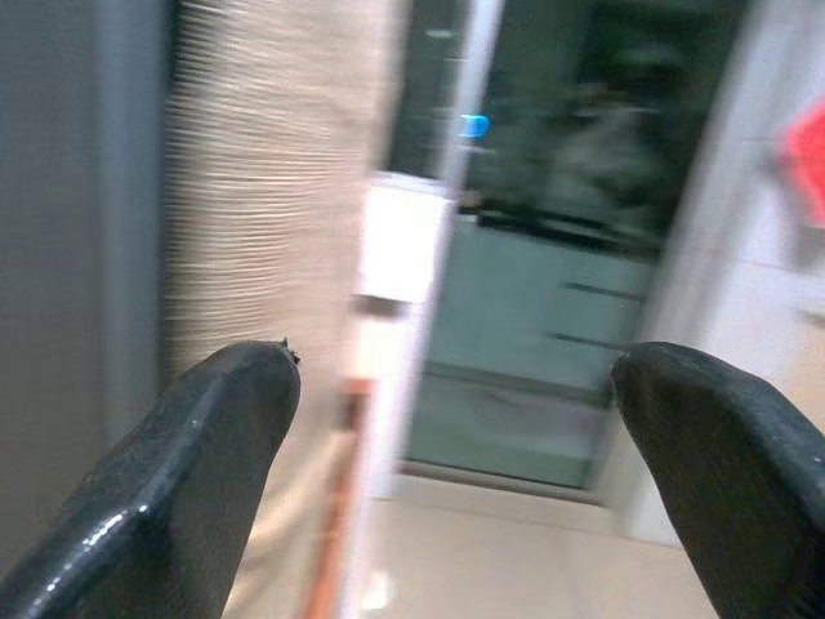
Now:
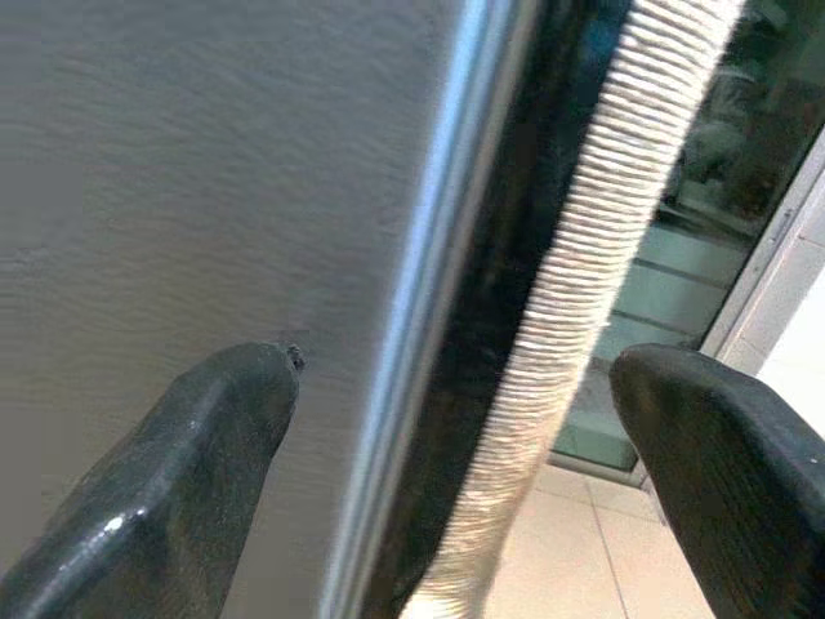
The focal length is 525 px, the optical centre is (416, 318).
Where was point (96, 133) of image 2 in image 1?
out of view
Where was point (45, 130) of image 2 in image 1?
out of view
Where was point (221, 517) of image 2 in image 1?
on the gripper
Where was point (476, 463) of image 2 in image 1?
hidden
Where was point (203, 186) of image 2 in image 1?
out of view
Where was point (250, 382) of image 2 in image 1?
on the gripper
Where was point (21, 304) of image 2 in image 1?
out of view
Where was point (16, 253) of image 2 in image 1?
out of view
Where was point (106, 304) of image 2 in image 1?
out of view
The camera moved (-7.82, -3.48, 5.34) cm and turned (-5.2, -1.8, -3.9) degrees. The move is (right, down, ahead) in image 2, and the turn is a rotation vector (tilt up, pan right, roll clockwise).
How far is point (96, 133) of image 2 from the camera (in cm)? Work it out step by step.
In image 1: out of view, so can't triangulate
Depth ≈ 9.4 cm
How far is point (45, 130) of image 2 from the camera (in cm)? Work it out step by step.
In image 1: out of view, so can't triangulate
Depth ≈ 9.4 cm
